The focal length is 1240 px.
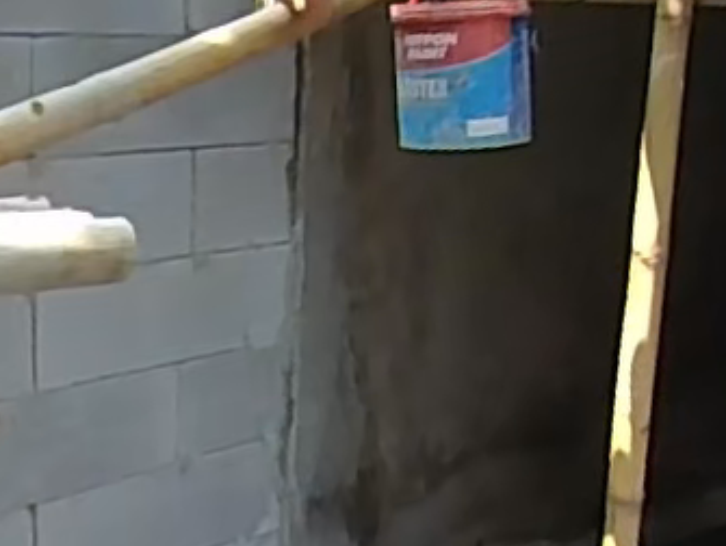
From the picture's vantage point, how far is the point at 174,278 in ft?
7.87

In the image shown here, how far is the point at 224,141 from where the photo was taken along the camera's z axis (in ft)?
7.87

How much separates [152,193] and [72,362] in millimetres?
343

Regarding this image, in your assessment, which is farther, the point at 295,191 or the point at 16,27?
the point at 295,191

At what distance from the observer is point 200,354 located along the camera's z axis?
244.4cm

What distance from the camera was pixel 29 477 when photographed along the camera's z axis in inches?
87.99

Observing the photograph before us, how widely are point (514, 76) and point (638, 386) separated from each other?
2.128 feet

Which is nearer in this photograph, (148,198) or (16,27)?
(16,27)

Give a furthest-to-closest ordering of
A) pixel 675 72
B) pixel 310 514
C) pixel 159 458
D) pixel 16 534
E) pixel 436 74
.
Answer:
pixel 310 514, pixel 159 458, pixel 16 534, pixel 675 72, pixel 436 74

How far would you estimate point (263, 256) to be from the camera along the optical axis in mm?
2511

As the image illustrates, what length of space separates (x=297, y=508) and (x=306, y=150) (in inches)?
31.49

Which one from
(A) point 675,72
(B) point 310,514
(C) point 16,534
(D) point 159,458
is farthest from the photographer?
(B) point 310,514

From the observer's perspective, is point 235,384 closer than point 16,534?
No

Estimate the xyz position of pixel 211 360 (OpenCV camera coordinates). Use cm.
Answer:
(-30.0, 17.3, 246.8)

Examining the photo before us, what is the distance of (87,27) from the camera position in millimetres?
2121

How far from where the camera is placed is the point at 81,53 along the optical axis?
212.0 cm

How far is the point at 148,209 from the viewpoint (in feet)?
7.63

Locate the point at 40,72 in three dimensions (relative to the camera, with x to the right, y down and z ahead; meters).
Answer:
(-0.542, -0.336, 2.084)

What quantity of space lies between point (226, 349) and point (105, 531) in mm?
417

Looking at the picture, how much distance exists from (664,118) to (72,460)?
121.7 centimetres

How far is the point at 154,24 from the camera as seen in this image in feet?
7.17

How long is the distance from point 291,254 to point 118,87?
970 mm

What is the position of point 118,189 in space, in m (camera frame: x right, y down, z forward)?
(-0.440, -0.150, 2.237)
